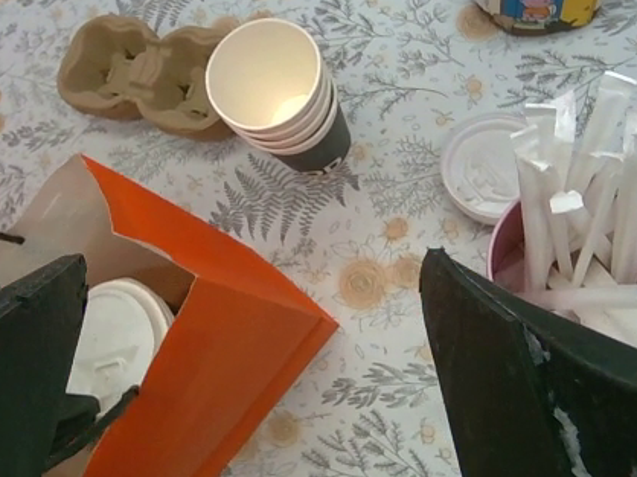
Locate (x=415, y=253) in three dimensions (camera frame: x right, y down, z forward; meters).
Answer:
(0.081, 0.012, 0.524)

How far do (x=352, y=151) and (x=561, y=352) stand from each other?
47.9 centimetres

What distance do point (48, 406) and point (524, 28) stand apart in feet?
1.676

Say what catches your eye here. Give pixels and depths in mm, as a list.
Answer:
- bag (214,387): 382 mm

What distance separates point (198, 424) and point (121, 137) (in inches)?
14.21

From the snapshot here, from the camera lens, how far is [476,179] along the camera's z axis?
497 mm

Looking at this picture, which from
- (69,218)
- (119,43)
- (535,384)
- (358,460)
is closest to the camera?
(535,384)

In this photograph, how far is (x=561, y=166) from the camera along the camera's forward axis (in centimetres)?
32.1

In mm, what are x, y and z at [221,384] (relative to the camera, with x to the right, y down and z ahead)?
(-63, 94, 390)

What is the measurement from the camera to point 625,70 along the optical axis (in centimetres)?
50.9

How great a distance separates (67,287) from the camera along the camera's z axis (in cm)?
13.0

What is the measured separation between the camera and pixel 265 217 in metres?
0.569

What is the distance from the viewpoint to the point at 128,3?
0.681 metres

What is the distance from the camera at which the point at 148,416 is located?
32.6 cm

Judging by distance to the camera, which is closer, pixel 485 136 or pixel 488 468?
pixel 488 468

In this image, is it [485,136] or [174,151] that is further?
[174,151]

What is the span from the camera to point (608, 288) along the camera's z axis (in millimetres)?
350

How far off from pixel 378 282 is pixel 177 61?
0.957 feet
